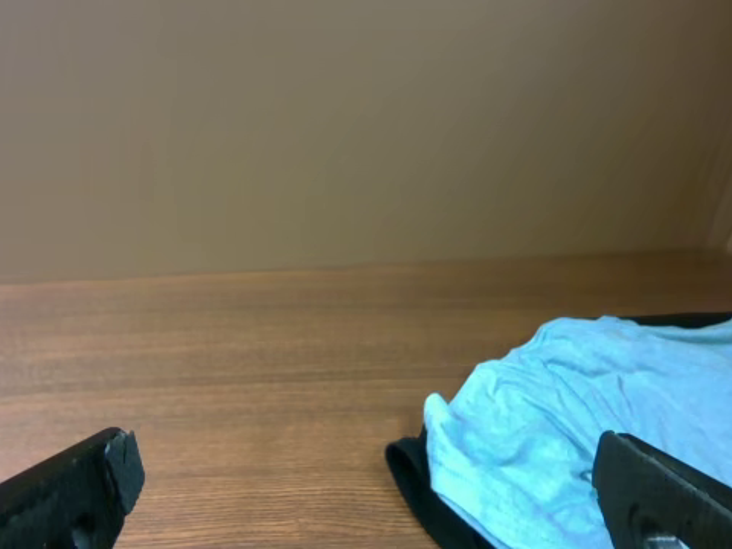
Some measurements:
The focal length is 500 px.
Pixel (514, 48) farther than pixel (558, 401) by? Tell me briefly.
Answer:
Roughly 14.9 cm.
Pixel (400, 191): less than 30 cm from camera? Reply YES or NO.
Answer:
NO
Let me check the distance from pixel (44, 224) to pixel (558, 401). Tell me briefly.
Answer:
Somewhere around 58.4 cm.
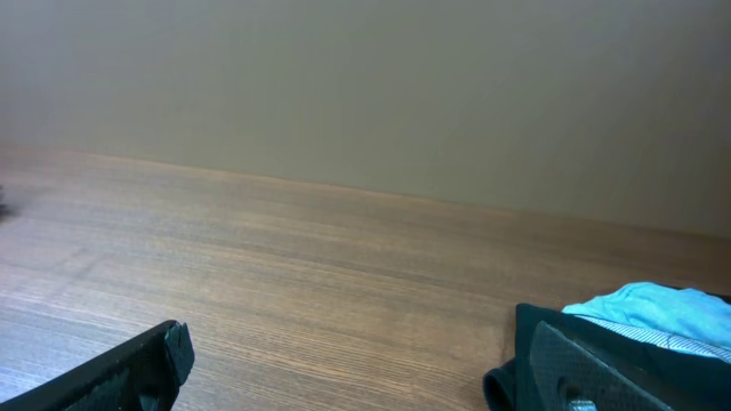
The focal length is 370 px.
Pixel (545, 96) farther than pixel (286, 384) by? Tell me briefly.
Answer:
Roughly 22.2 cm.
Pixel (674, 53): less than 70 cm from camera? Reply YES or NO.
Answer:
YES
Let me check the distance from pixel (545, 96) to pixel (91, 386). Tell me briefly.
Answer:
Somewhere around 57.3 cm.
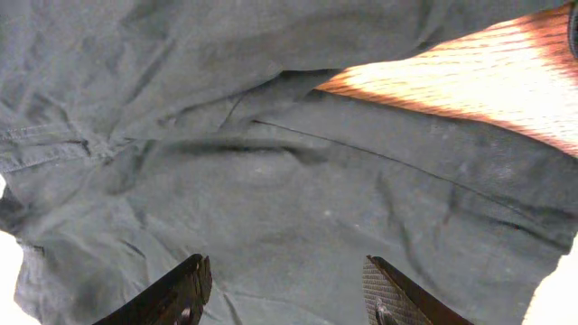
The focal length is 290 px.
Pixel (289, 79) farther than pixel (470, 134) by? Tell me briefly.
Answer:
Roughly 2.5 cm.
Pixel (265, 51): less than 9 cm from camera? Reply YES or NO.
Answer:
NO
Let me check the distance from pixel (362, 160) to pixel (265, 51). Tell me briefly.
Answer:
Somewhere around 8.6 cm.
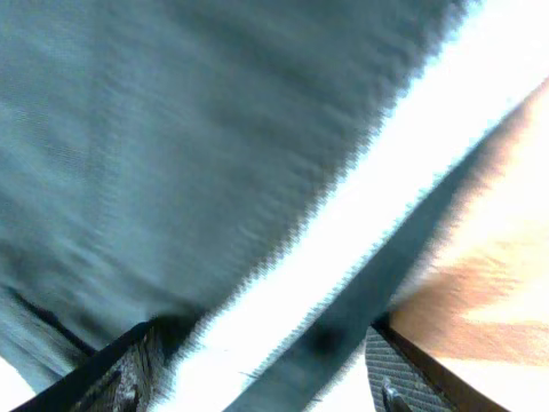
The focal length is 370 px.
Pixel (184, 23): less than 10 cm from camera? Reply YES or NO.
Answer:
YES
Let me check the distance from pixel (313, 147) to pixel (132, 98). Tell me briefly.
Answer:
Somewhere around 5.0 cm.
